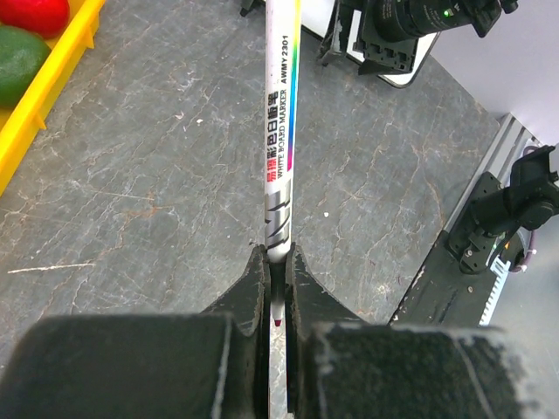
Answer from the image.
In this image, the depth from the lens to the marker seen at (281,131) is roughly 4.5 inches.
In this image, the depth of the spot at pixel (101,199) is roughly 14.1 inches.
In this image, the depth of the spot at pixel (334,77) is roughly 21.9 inches.
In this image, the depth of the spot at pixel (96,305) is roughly 12.7 inches.
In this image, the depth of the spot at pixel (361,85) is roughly 22.6 inches.
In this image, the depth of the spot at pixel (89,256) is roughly 13.2 inches.
